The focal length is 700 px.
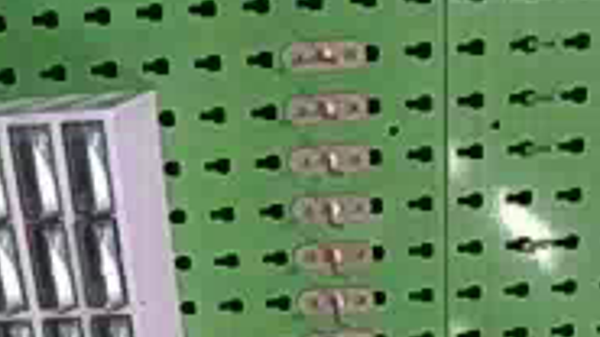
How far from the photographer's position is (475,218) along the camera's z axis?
2.302 ft

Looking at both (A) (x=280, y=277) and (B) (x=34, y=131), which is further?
(A) (x=280, y=277)

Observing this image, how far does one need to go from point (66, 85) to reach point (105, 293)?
0.222 meters

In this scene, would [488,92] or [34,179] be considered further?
[488,92]

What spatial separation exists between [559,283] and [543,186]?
0.399 feet

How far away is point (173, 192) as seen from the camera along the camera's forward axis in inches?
27.52

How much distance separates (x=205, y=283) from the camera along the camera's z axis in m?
0.720

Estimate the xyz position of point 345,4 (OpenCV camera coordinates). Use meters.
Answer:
(0.042, -0.150, 0.660)

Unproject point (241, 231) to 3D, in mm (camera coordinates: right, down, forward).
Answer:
(-59, 65, 708)

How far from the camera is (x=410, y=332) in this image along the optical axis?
28.64 inches

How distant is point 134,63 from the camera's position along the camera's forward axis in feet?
2.211

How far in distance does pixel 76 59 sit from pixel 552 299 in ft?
1.751

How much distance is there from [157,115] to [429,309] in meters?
0.339

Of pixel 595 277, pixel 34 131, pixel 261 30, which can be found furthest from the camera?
pixel 595 277

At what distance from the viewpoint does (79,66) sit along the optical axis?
675 mm

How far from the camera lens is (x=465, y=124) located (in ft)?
2.239

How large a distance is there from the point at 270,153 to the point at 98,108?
0.206 metres

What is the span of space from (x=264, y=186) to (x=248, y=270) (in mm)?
91

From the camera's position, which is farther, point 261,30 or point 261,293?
point 261,293

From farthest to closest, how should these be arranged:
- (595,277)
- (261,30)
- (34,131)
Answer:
(595,277), (261,30), (34,131)

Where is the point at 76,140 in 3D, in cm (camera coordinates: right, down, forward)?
(-17.1, -2.0, 54.0)

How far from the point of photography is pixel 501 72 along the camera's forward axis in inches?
26.45

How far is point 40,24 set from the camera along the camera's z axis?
0.682 metres
